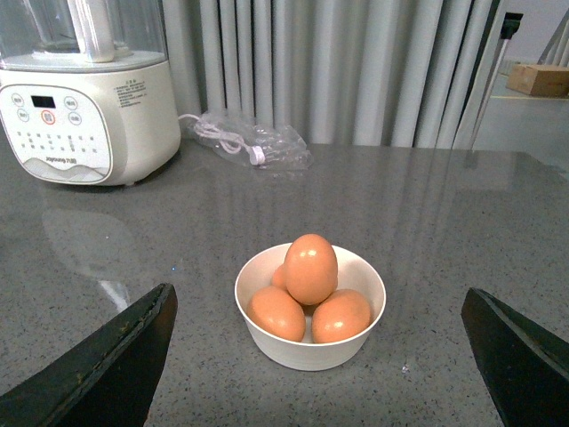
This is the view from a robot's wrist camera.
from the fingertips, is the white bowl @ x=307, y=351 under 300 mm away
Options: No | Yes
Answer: Yes
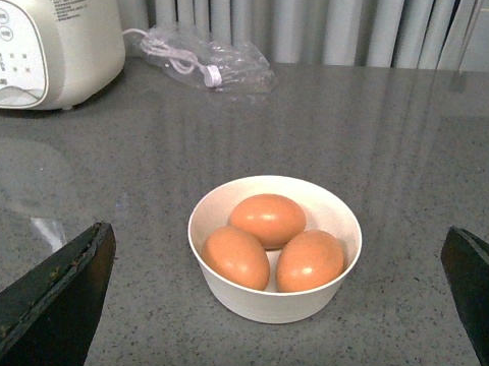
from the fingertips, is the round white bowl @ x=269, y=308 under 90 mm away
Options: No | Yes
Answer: No
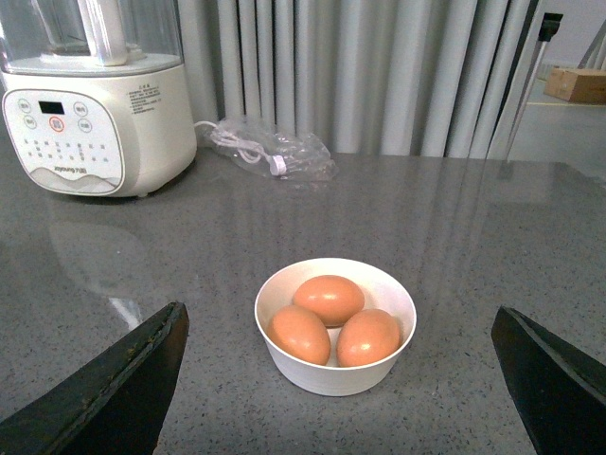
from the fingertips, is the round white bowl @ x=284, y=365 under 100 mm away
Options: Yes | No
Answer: No
